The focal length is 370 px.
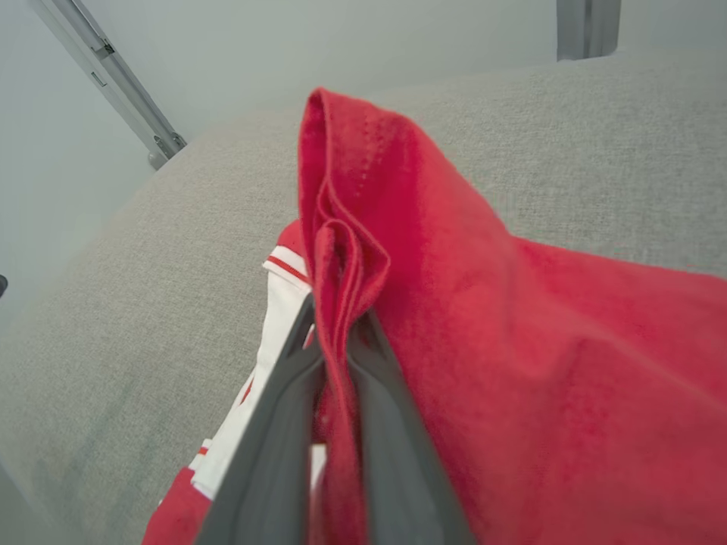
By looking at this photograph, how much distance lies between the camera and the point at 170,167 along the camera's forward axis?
19.56 inches

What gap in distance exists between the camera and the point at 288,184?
1.069 feet

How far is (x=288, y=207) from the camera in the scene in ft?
0.991

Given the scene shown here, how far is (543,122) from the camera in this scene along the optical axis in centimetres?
26.6

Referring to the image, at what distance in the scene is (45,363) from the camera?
0.303 m

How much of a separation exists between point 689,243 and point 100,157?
40.24 inches

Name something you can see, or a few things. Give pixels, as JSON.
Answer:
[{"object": "cloth", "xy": [519, 341]}]

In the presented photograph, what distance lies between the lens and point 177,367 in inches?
9.46

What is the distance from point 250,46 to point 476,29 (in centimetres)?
43.8

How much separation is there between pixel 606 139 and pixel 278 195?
234 millimetres

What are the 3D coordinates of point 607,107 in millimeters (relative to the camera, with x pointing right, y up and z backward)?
(158, 107, -255)

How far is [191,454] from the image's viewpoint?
200 millimetres

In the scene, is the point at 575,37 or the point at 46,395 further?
the point at 575,37

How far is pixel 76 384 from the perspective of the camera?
272 mm

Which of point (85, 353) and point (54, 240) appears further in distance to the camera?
point (54, 240)

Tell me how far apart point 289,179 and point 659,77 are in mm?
278

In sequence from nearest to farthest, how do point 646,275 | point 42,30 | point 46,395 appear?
point 646,275
point 46,395
point 42,30

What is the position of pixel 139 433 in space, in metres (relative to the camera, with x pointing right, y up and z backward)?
(-0.142, -0.103, -0.222)
